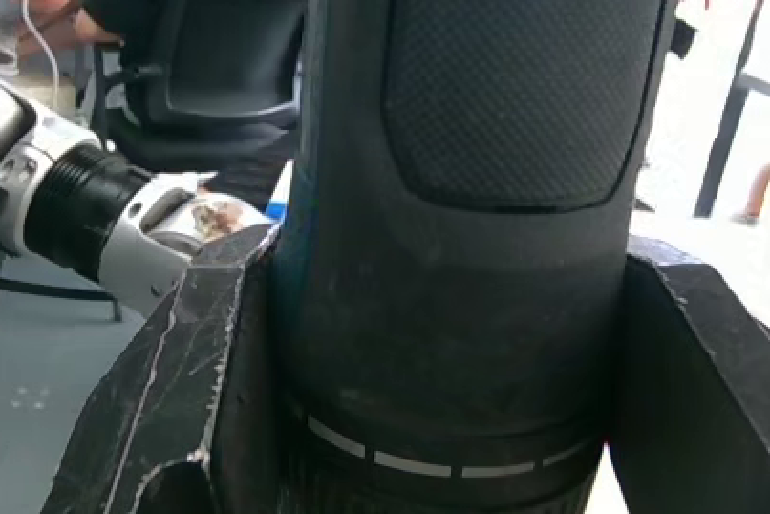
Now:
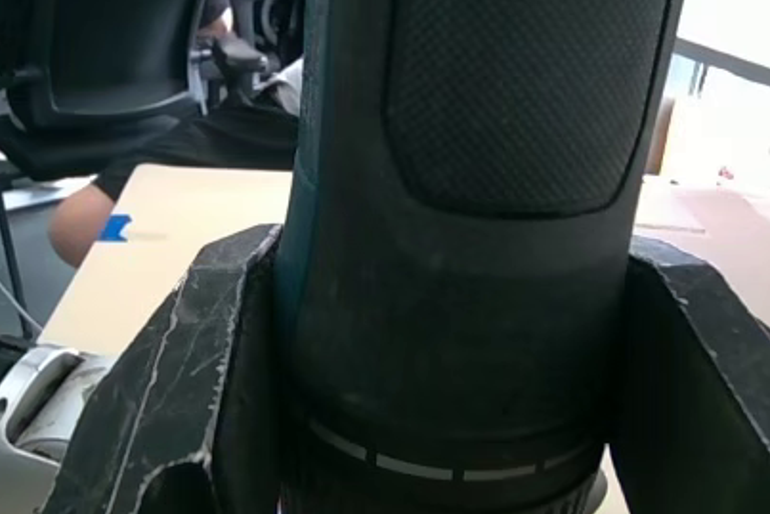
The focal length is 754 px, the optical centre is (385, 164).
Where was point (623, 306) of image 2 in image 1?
on the gripper
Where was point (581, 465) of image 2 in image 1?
on the gripper
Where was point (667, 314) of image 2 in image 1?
on the gripper
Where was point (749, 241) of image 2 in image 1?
out of view
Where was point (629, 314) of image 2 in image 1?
on the gripper
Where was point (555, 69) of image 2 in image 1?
on the gripper
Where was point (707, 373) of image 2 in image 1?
on the gripper
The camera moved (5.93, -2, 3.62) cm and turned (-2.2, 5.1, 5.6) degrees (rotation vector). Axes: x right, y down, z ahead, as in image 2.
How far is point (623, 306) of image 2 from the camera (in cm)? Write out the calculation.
In image 1: it moves with the camera, so can't triangulate
Depth by eye ≈ 7.8 cm
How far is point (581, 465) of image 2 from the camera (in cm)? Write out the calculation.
In image 1: it moves with the camera, so can't triangulate
Depth by eye ≈ 8.1 cm
